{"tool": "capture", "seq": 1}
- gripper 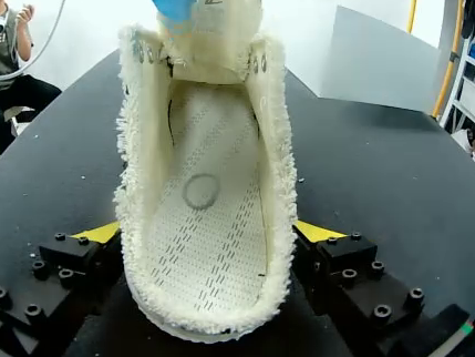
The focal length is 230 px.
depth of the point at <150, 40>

11.4 cm from the camera.

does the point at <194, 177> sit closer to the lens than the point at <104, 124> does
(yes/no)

yes

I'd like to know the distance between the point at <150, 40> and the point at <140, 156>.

Around 7.8 cm.

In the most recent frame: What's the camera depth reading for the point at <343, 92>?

Close to 31.9 cm.

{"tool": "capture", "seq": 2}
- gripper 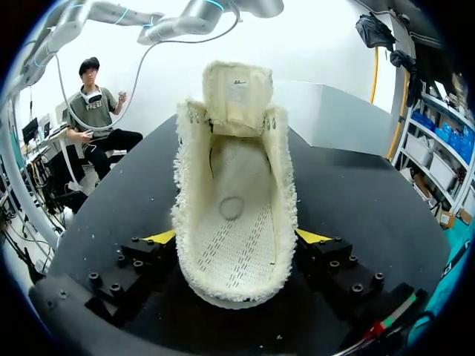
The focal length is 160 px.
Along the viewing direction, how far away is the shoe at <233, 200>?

Estimated at 15.1 cm.

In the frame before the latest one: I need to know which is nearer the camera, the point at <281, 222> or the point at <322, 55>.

The point at <281, 222> is nearer the lens.

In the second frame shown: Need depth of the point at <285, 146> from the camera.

10.3 cm or so.

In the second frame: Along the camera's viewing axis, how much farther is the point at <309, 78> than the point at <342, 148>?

Around 89.9 cm deeper.

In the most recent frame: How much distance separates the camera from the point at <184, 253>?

It's about 6.8 cm away.

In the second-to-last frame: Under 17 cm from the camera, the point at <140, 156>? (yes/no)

yes

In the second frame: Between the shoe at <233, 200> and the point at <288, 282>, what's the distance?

My estimate is 9.2 cm.

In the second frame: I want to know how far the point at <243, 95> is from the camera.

Maybe 15.5 cm.

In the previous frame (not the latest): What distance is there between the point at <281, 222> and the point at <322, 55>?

Estimated: 29.5 cm.

